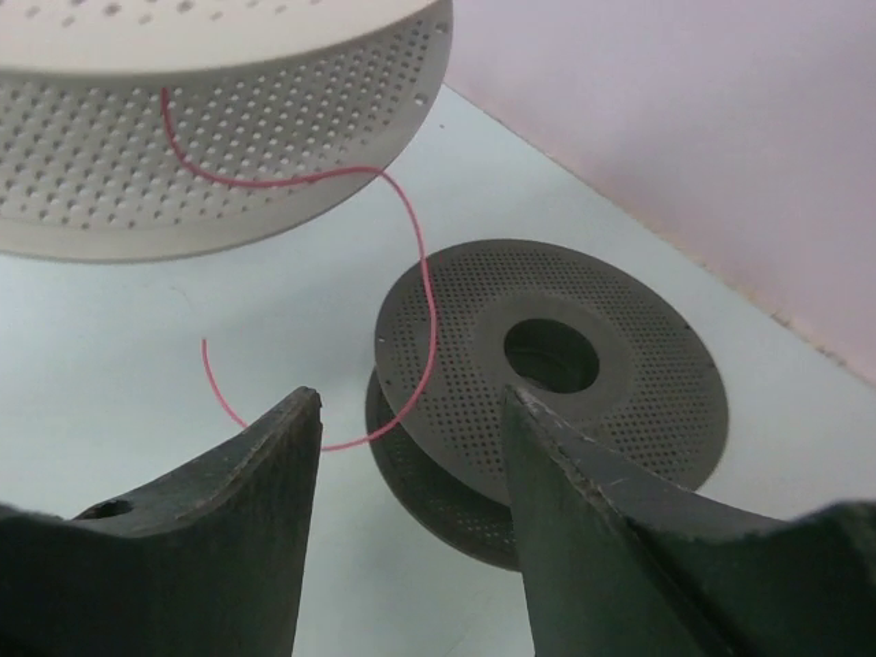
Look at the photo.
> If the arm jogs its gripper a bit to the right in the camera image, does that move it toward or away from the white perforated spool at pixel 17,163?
away from
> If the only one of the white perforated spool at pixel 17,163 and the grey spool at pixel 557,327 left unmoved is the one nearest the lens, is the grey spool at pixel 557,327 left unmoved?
no
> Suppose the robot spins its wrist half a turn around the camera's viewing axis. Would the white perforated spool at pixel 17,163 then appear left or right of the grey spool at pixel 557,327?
right
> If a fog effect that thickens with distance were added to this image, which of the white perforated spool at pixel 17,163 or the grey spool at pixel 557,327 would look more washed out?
the grey spool
